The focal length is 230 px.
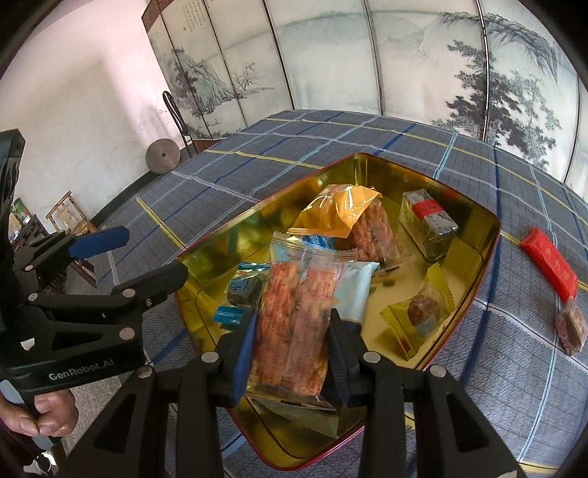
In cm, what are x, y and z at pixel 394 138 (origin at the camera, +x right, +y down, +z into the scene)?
(21.1, -23.5, 37.7)

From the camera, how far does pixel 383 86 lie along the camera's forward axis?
2.392 feet

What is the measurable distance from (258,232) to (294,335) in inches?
5.56

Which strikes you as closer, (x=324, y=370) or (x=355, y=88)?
(x=324, y=370)

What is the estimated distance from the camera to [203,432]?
0.043 m

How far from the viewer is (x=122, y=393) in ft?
0.164

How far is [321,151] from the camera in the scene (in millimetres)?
382

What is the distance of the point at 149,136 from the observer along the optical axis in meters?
2.267

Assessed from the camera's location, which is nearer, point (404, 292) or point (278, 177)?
point (404, 292)

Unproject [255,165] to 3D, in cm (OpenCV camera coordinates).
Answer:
(-6.3, -16.8, 39.5)

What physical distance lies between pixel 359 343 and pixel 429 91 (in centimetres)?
103.1

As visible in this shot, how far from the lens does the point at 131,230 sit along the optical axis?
35.9 centimetres

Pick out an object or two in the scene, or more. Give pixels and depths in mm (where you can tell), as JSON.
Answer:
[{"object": "pale blue packet", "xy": [355, 291], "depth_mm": 150}, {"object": "small brown snack", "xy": [572, 325]}, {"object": "red band", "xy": [426, 208]}, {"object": "gold tin", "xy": [471, 289]}, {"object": "painted folding screen", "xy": [368, 59]}, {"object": "yellow-wrapped snack", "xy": [423, 313], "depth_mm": 130}]

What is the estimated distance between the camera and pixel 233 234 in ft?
0.696

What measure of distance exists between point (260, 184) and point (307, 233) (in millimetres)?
190

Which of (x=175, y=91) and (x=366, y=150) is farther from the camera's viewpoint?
(x=175, y=91)

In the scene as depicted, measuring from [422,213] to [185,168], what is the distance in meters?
0.520

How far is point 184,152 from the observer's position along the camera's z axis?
241.9 centimetres
